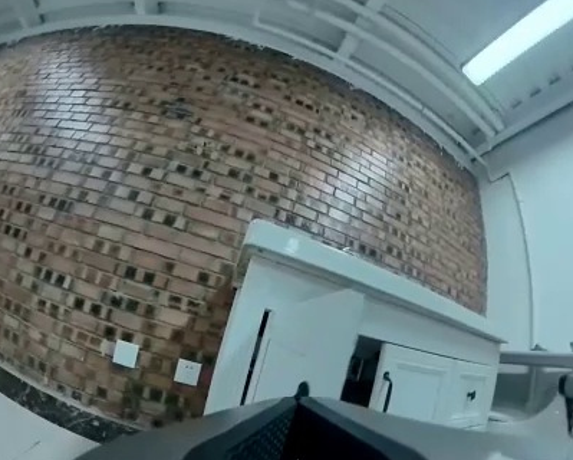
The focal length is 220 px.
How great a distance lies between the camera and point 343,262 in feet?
1.391

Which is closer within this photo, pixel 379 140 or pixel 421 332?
pixel 421 332

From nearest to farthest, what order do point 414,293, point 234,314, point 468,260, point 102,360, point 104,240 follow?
point 234,314
point 414,293
point 102,360
point 104,240
point 468,260

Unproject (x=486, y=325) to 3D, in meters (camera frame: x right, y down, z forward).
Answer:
(0.682, 0.280, 0.528)

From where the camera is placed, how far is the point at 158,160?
36.63 inches

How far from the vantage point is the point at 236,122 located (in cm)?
109.7

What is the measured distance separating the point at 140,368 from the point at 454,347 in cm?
110.9

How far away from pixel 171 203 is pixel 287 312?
74.4 centimetres

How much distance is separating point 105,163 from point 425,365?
4.781 feet

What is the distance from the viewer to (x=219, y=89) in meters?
1.150

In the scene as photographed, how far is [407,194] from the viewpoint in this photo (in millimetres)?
1306

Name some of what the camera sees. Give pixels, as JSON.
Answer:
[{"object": "open door", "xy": [305, 332]}]

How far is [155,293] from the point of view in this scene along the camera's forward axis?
2.425 ft

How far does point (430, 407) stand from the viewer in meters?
0.405

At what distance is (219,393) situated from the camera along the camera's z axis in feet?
1.025

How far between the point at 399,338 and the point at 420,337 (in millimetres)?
77

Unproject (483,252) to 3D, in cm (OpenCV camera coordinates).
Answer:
(169.4, 9.8, 150.5)

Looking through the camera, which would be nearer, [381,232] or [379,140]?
[381,232]
